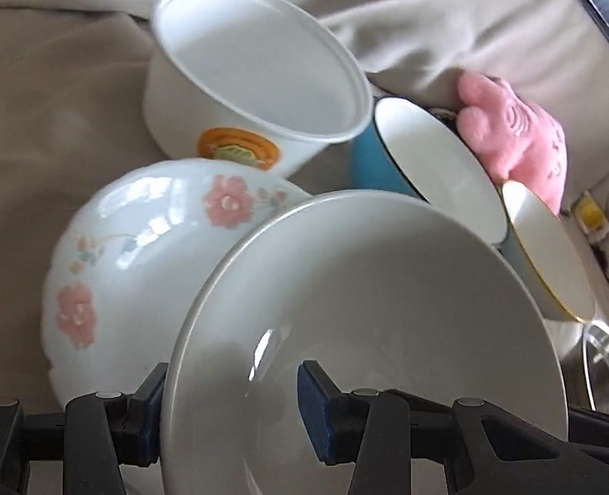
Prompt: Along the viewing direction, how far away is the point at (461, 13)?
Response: 19.0 in

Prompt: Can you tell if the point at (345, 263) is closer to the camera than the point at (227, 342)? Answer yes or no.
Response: No

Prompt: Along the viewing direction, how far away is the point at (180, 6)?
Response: 10.2 in

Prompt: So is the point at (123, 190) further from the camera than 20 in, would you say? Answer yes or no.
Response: No

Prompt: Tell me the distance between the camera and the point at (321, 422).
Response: 4.0 in

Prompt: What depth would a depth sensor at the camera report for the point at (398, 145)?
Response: 14.7 in

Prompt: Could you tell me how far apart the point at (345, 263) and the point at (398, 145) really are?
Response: 9.6 in

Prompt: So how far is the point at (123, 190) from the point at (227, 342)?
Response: 4.4 in

